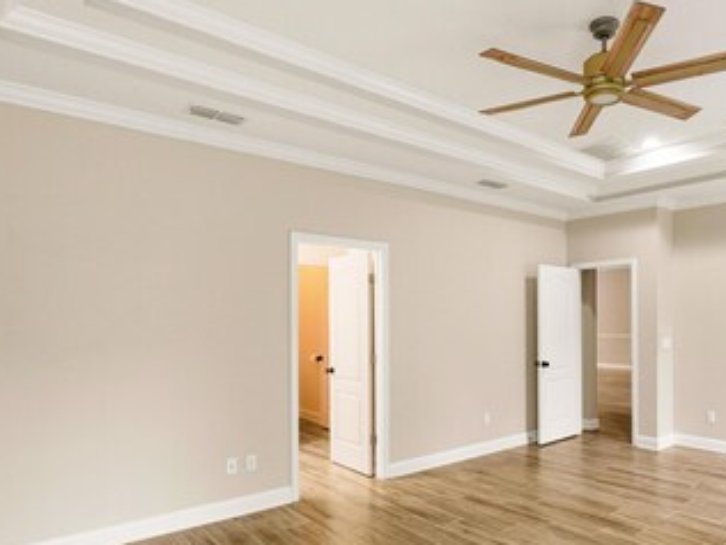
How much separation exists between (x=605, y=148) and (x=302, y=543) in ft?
13.6

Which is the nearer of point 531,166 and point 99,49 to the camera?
point 99,49

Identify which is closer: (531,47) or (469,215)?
(531,47)

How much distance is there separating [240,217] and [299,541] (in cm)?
242

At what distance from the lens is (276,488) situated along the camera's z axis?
14.7 ft

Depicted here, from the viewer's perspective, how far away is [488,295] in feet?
19.0

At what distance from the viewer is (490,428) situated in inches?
224

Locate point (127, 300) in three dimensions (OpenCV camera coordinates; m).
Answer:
(-1.46, 0.21, 4.10)

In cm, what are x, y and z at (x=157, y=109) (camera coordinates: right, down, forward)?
(-126, -107, 409)

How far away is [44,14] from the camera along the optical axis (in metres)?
3.19

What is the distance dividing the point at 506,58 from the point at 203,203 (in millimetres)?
2736

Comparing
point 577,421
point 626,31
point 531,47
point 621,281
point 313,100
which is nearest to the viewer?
point 626,31

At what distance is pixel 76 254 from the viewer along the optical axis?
13.1 feet

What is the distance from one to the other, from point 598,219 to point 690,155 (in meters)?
1.88

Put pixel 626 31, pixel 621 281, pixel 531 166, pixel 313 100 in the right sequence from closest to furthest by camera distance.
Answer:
pixel 626 31 < pixel 313 100 < pixel 531 166 < pixel 621 281

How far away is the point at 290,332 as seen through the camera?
15.2 ft

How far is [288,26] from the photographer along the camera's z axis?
3.12m

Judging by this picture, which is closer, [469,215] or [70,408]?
[70,408]

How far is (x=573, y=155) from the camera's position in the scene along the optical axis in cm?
480

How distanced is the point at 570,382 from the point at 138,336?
4.62m

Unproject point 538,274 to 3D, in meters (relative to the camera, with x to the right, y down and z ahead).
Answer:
(2.16, 0.03, 6.03)

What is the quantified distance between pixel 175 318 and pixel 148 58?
1.72 metres

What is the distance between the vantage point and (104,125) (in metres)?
4.13
